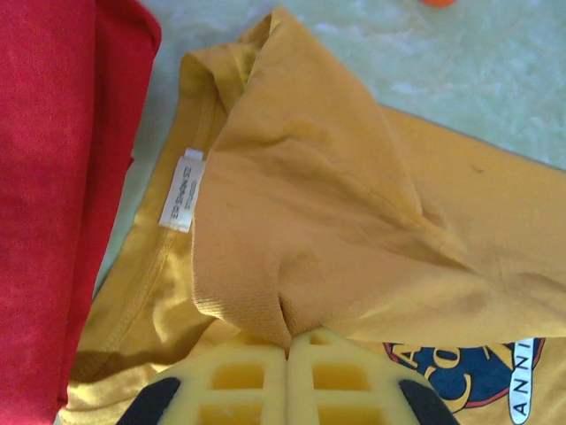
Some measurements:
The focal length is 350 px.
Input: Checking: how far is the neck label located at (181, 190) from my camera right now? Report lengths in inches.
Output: 7.8 in, roughly.
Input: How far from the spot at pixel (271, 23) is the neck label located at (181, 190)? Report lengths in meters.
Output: Straight line: 0.115 m.
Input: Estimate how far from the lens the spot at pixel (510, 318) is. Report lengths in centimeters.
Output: Somewhere near 23.3 cm.
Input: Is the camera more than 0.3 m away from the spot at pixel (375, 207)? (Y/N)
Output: N
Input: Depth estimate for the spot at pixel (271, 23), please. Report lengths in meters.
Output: That's 0.211 m.
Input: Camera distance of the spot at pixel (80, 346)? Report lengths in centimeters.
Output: I'd say 17.5 cm.
